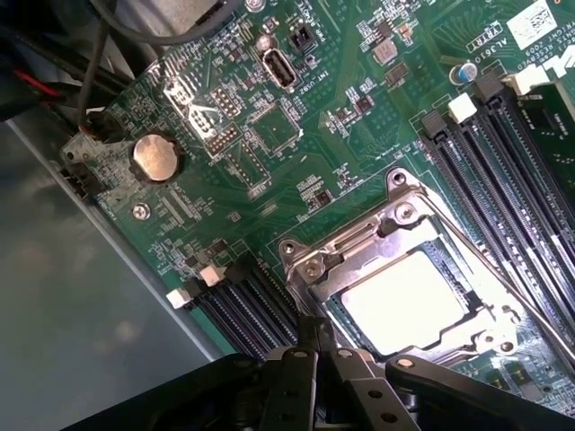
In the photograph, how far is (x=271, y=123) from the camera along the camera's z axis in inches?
5.73

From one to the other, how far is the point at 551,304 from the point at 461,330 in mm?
40

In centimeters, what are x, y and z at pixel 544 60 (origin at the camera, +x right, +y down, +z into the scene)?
(9.4, -5.8, 12.7)

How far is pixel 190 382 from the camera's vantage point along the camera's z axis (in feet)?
0.289

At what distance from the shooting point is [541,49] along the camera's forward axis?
0.414 feet

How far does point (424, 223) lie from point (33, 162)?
16.9 cm

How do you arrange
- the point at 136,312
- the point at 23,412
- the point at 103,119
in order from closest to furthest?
the point at 103,119 → the point at 136,312 → the point at 23,412

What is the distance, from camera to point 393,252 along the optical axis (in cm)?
14.7

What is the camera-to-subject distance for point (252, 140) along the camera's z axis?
0.149 metres

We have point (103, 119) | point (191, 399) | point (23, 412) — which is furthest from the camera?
point (23, 412)

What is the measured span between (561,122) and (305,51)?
8.9 cm

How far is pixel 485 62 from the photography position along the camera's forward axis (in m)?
0.130

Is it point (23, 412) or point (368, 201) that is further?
point (23, 412)

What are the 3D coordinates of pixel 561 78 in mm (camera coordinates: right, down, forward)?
(101, -52, 128)

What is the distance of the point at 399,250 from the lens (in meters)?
0.147

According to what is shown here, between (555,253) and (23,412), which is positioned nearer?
(555,253)

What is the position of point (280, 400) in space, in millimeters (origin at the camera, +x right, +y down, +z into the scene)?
(-1, 40, 79)

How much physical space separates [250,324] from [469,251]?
105 millimetres

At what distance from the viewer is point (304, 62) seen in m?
0.137

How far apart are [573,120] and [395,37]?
0.065 meters

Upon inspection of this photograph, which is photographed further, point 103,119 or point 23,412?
point 23,412

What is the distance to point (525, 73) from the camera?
0.112 m
